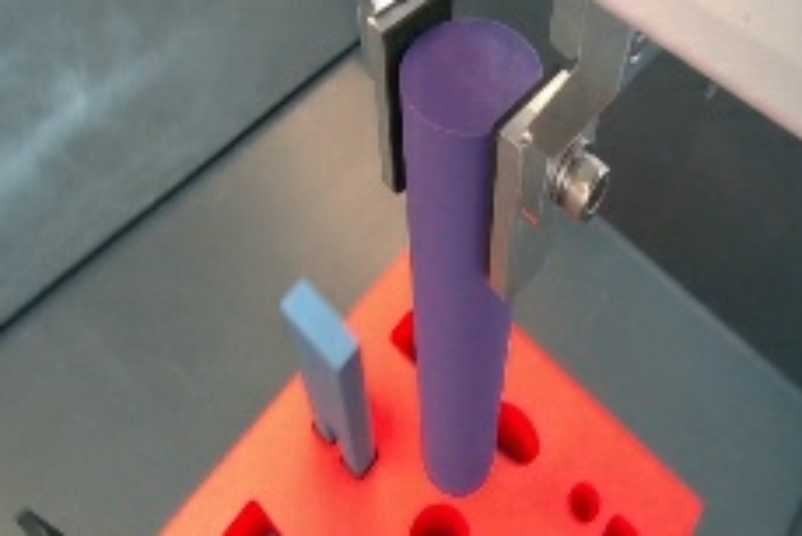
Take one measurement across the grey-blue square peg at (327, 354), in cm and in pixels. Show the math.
Actual size ~ 10.0 cm
Edges: (304, 278), (363, 468)
Apparent size = sqrt((363 - 304)**2 + (468 - 278)**2) = 199 px
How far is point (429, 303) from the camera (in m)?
0.16
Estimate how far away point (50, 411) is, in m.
0.39
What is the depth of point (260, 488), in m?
0.32
